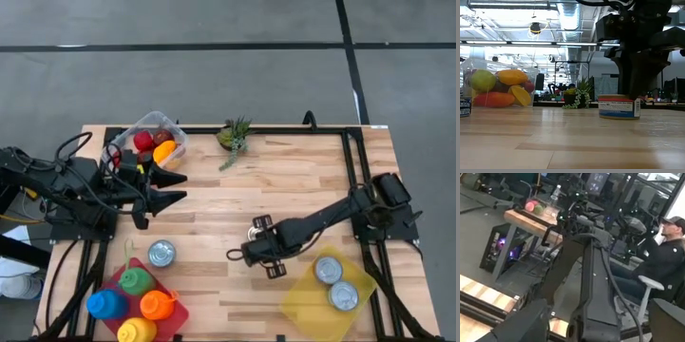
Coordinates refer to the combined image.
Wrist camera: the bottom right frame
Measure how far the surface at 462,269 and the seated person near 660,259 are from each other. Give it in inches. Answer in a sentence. The direct distance between the surface at 462,269 and the seated person near 660,259 works out to 77.3 in.
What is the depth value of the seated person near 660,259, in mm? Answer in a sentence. Measured from the camera, the seated person near 660,259 is 2307 mm away.
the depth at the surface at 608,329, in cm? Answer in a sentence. From the viewpoint of this photo, the surface at 608,329 is 36.8 cm away.
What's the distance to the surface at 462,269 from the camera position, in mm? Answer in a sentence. Along the camera's viewing axis, the surface at 462,269 is 2619 mm out.
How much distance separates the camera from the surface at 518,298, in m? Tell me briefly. The depth of the surface at 518,298 is 0.937 m.
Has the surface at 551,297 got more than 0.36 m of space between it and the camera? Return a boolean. True
